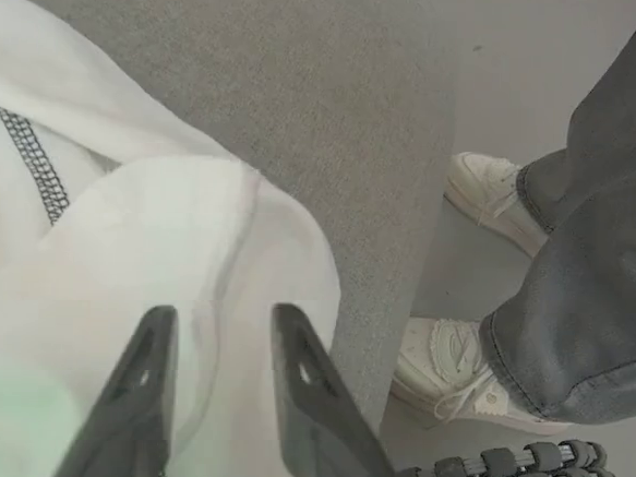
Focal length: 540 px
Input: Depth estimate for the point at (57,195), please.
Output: 18.7 centimetres
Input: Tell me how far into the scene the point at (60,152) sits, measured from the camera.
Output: 19.6 centimetres
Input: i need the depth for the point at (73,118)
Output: 19.5 centimetres
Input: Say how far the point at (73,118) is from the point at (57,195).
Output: 3.1 centimetres
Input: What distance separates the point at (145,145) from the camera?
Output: 19.8 centimetres
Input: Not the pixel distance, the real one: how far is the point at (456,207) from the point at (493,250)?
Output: 9.0 centimetres
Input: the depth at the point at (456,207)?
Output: 93.4 centimetres
